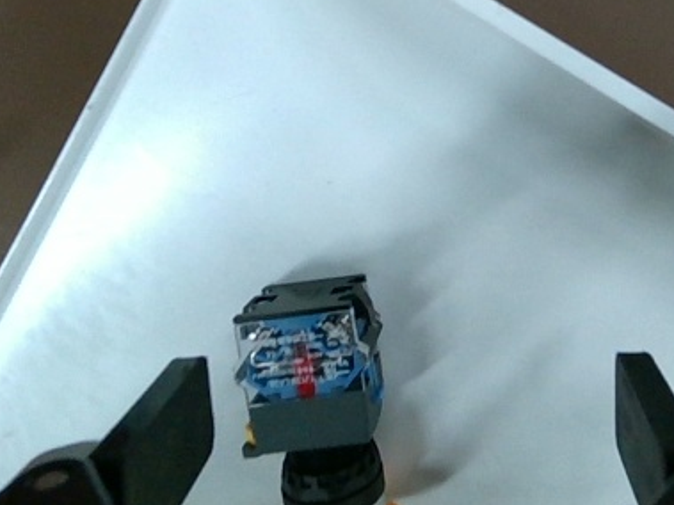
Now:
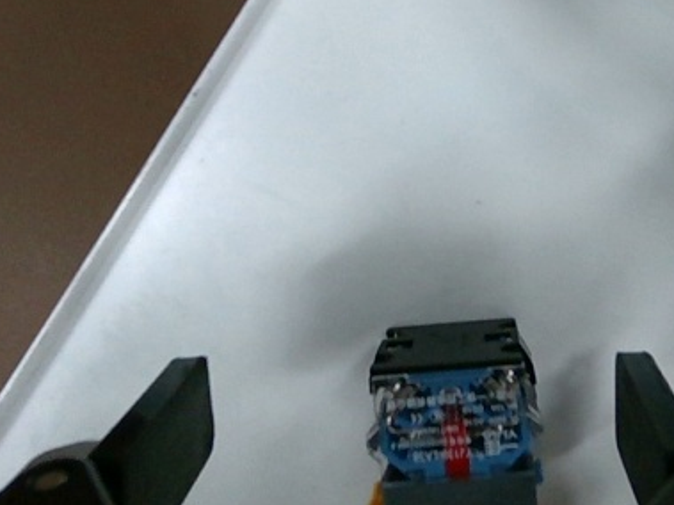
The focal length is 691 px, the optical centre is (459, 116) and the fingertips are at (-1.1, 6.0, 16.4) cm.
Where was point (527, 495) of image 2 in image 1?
[362, 408]
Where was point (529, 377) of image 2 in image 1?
[362, 318]
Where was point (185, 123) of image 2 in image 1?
[87, 129]
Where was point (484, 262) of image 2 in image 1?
[336, 229]
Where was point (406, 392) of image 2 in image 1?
[263, 335]
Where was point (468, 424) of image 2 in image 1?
[311, 356]
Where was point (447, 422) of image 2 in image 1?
[295, 356]
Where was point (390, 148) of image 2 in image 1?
[255, 139]
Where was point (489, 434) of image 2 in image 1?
[328, 364]
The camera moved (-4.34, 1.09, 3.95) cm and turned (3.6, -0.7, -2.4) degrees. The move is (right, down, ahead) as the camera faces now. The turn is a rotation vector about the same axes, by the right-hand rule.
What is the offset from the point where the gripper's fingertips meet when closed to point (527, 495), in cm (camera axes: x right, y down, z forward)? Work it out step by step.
Same point in image 1: (362, 408)
Lens distortion: small
Corrected for the turn = (362, 408) rotated by (-3.6, 0.7, 2.4) degrees = (355, 456)
Disparity in x = 355 − 527 = -172 px
Pixels from centre = 355 − 459 = -104 px
Depth = (focal length × move right − pixels from centre × move ahead) / disparity = (691 × (-4.34) − (-104) × 3.95) / (-172) = (-2998.94 − (-410.8)) / (-172) = -2588.14 / (-172) = 15.0 cm
Right of the camera = (x − centre x) × depth / focal length = (527 − 459) × 15.0 / 691 = 1.5 cm
Down from the camera = (y − centre y) × depth / focal length = (495 − 116) × 15.0 / 691 = 8.2 cm
From the fingertips = (right, down, depth) − fingertips = (1.5, 8.2, 15.0) − (-1.1, 6.0, 16.4) = (2.6, 2.2, -1.4) cm
Between the fingers? no
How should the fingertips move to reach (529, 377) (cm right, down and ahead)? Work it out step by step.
Same point in image 1: (362, 318)
Lens distortion: small
Corrected for the turn = (362, 318) rotated by (-3.6, 0.7, 2.4) degrees = (359, 361)
Disparity in x = 359 − 529 = -170 px
Pixels from centre = 359 − 459 = -100 px
Depth = (focal length × move right − pixels from centre × move ahead) / disparity = (691 × (-4.34) − (-100) × 3.95) / (-170) = (-2998.94 − (-395)) / (-170) = -2603.94 / (-170) = 15.3 cm
Right of the camera = (x − centre x) × depth / focal length = (529 − 459) × 15.3 / 691 = 1.5 cm
Down from the camera = (y − centre y) × depth / focal length = (377 − 116) × 15.3 / 691 = 5.8 cm
From the fingertips = (right, down, depth) − fingertips = (1.5, 5.8, 15.3) − (-1.1, 6.0, 16.4) = (2.6, -0.2, -1.1) cm
Between the fingers? maybe
